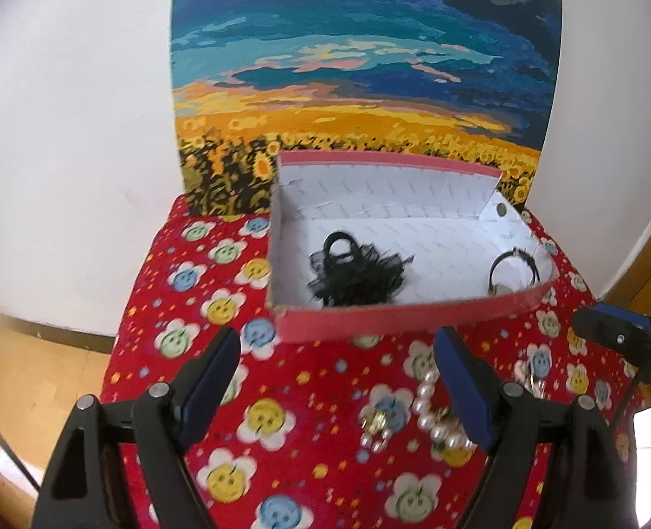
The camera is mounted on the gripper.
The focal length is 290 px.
front-most of pixel 188,403, pixel 333,435: Pixel 188,403.
depth margin pixel 104,219 over pixel 264,25: 17.5 cm.
distance camera to pixel 93,259: 43.4 cm.
pixel 530,294 range from camera: 21.3 cm.
pixel 188,403 → pixel 104,219 length: 48.1 cm.
pixel 215,483 depth from viewpoint: 13.8 cm.
